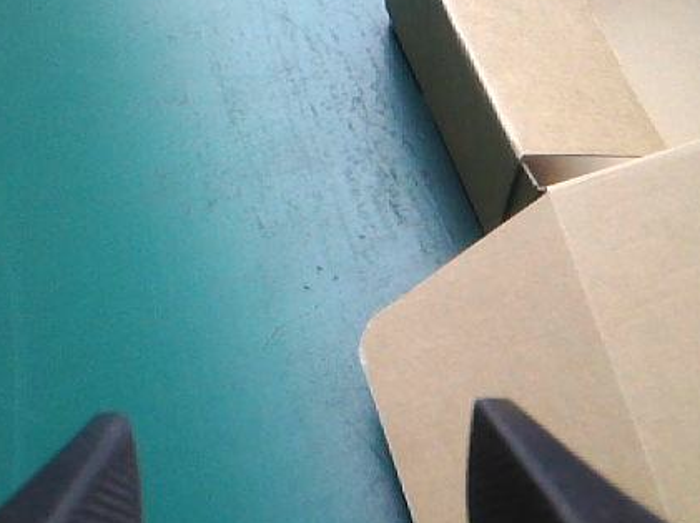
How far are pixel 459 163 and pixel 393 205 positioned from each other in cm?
4.3

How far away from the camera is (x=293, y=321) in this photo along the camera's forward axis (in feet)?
1.445

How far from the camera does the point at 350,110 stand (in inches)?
19.46

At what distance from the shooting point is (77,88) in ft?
1.693

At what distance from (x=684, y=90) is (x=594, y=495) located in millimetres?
439

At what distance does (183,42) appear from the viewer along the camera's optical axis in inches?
20.69

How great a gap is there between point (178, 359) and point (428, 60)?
21.0cm

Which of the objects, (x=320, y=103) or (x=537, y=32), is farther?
(x=320, y=103)

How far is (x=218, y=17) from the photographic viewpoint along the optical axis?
532 mm

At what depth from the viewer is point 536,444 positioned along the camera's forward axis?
104 mm

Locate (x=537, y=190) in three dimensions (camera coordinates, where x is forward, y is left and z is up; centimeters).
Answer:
(34.8, -7.7, 3.0)

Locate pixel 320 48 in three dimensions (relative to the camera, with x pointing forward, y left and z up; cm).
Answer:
(51.5, 1.9, 13.4)

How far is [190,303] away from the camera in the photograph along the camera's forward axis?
1.473 ft

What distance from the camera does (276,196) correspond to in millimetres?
473

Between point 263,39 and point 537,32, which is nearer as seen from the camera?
point 537,32

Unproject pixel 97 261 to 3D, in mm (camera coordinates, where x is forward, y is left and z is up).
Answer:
(464, 145, 0)

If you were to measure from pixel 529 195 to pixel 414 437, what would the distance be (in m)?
0.127

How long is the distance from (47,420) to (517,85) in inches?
11.44

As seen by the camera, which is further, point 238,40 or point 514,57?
point 238,40

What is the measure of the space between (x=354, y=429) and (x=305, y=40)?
0.250 metres

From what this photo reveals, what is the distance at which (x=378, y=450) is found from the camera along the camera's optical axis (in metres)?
0.409
